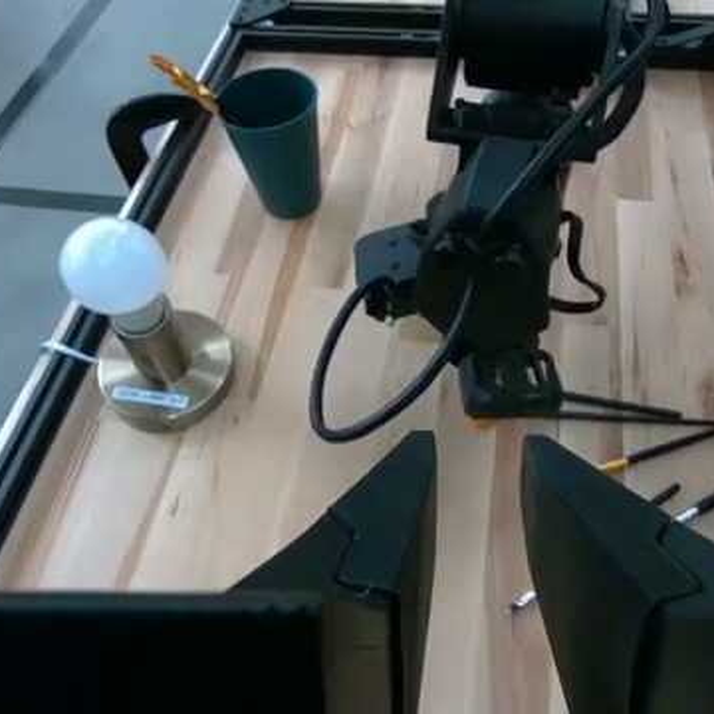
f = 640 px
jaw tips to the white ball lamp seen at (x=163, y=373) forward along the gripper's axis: 32.8 centimetres.
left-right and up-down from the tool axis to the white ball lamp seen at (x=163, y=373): Left 19.4 centimetres, down 10.7 centimetres.
